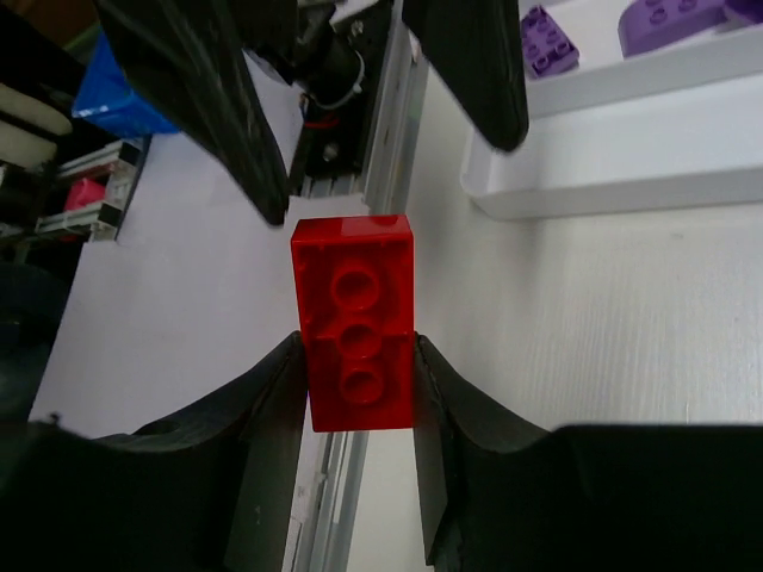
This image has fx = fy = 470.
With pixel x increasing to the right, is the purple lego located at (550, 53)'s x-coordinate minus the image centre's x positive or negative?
positive
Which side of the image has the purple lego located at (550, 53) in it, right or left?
right
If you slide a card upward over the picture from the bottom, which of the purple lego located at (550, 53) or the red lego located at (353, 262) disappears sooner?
the red lego
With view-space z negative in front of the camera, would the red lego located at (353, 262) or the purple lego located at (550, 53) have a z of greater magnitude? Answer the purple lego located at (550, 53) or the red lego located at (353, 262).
the purple lego
